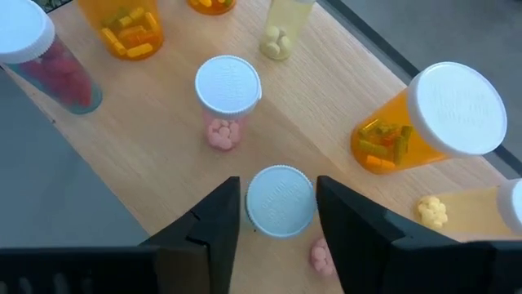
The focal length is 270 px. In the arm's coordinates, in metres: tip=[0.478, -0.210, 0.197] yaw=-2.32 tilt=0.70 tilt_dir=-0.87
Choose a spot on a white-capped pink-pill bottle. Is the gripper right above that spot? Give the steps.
White-capped pink-pill bottle: pixel (280, 202)
Going straight down, the gripper lands at: (284, 191)
Offset right in the picture ≈ -0.004 m
Offset up in the picture ≈ -0.006 m
Picture right, in the arm's axes = (cos(yaw), sin(yaw)) = (cos(-2.32), sin(-2.32)) = (-0.681, -0.732)
Picture up, in the arm's axes = (-sin(yaw), cos(yaw)) = (0.732, -0.681)
Move = offset right * picture right + offset up * picture up = -0.004 * (-0.681, -0.732) + (-0.006) * (0.732, -0.681) = (-0.002, 0.007) m
Goal = tip + move = (0.478, -0.210) + (-0.002, 0.007) = (0.476, -0.203) m
Distance to move = sqrt((-0.002)^2 + 0.007^2) = 0.007 m
Lined up (within 0.02 m)? 0.007 < 0.02, so yes
